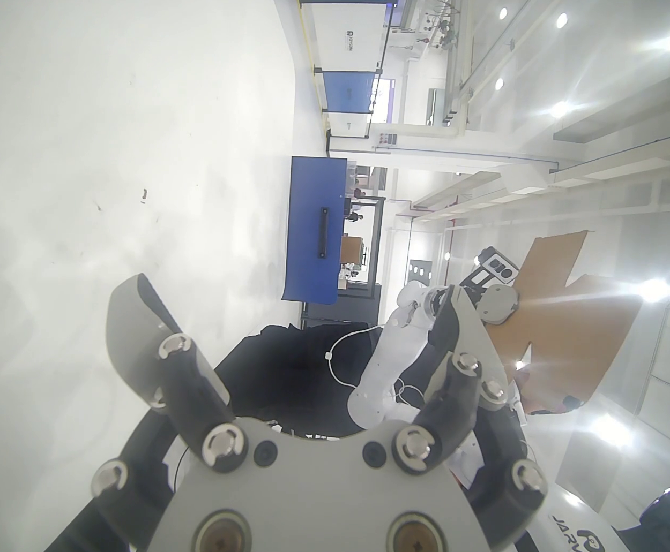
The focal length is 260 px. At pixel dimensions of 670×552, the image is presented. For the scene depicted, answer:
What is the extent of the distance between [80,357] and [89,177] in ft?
0.37

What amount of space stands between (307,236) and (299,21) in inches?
147.69

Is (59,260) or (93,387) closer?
(59,260)

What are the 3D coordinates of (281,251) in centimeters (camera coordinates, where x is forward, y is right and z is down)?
(65.6, -13.7, -6.2)

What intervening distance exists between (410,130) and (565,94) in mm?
2659

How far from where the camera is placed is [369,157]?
19.072 ft

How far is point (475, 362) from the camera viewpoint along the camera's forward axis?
8.7 cm

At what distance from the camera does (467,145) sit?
5.30 metres

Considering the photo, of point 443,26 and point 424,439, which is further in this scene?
point 443,26

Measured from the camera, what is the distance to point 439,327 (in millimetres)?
117

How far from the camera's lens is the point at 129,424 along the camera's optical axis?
186 mm

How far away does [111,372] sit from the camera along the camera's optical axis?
16.8cm

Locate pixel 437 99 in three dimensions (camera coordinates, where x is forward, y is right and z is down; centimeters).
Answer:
(574.0, 232.6, -398.7)

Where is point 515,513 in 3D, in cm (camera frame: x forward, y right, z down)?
(5.7, 4.4, 5.7)

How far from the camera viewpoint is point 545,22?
3609 millimetres

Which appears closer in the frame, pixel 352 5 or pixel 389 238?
pixel 352 5

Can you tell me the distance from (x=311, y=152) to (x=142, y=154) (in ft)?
15.58

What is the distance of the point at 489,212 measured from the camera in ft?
21.04

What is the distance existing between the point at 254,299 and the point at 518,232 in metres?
6.80

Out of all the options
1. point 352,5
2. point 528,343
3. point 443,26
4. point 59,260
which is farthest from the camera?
point 443,26

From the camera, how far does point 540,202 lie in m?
5.32

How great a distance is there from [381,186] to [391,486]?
24.646ft

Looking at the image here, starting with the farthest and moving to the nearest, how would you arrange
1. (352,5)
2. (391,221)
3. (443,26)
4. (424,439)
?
(391,221) → (443,26) → (352,5) → (424,439)
